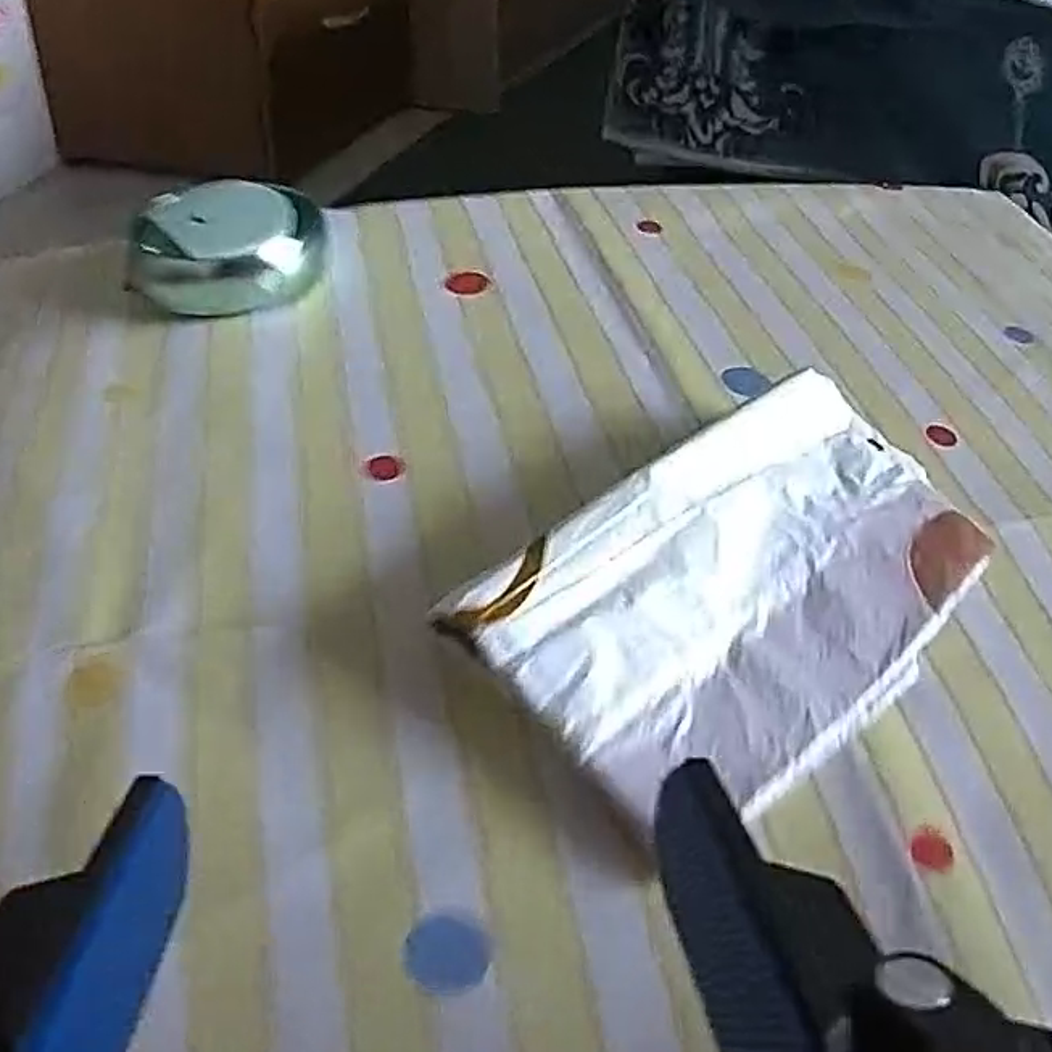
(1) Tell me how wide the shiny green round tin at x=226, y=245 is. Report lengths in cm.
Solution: Maybe 6 cm.
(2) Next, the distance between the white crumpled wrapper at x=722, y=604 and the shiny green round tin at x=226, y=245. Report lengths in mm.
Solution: About 188 mm, straight-line.
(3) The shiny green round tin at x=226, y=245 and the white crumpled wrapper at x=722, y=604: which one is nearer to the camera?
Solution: The white crumpled wrapper is nearer.
